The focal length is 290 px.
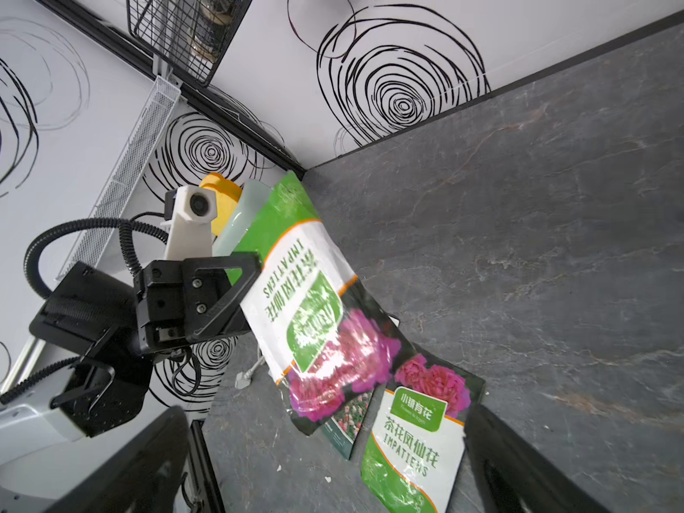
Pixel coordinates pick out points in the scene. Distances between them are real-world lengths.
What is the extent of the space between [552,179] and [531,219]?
4.2 cm

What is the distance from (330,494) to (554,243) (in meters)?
0.361

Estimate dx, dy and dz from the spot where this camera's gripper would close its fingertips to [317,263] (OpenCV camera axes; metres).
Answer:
(-0.013, -0.046, 0.093)

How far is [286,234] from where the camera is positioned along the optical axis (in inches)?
8.07

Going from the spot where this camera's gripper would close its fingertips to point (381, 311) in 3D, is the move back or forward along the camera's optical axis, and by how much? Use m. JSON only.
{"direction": "forward", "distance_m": 0.081}

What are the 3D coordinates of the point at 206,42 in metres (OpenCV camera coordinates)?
(-0.144, -0.212, 0.296)

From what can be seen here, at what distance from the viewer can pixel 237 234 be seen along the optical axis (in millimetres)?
604

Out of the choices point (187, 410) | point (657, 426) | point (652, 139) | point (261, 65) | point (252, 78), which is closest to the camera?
point (657, 426)

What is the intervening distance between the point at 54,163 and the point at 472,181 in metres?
0.811

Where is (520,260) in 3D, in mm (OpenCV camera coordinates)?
(175, 4, 292)

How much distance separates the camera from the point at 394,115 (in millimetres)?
566

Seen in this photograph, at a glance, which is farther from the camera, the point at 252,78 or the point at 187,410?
the point at 187,410

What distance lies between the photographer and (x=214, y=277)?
25.0 centimetres

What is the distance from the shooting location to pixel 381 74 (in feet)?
1.632

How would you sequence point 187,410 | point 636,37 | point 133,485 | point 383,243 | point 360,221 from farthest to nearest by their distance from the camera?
point 187,410 → point 360,221 → point 383,243 → point 636,37 → point 133,485

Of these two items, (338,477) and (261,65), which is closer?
(338,477)

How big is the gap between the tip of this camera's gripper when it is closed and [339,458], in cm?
32.7

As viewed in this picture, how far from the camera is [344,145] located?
0.711 metres

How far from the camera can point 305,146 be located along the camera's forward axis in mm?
800

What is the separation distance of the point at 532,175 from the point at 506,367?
0.190 metres

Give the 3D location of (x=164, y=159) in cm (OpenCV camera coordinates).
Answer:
(-45.0, -22.8, 70.1)

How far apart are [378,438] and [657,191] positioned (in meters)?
0.327

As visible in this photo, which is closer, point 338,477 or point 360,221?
point 338,477

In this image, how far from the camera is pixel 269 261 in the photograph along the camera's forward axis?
0.216 m

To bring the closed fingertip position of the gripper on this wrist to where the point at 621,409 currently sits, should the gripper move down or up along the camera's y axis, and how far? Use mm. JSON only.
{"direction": "down", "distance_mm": 47}

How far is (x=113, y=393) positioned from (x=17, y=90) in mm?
669

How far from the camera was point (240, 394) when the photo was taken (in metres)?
0.624
